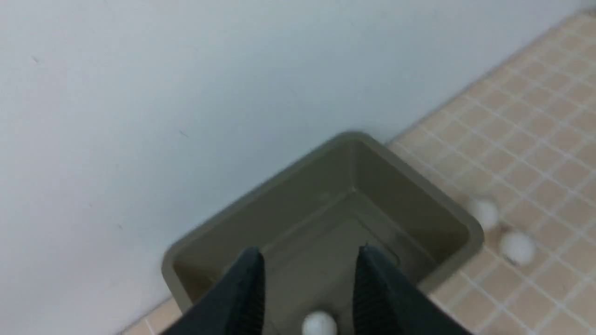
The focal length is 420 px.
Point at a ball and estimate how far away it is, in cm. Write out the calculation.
Pixel: (516, 244)
Opposite edges: (509, 260), (526, 234)
Span in pixels = √((526 − 509)² + (260 − 234)²) = 31 px
True span ≈ 3.6 cm
Distance = focal length × true span ÷ span in pixels = 420 × 3.6 ÷ 31 = 48.8 cm
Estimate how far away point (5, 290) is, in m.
0.39
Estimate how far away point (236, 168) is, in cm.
47.8
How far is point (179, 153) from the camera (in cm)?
41.1
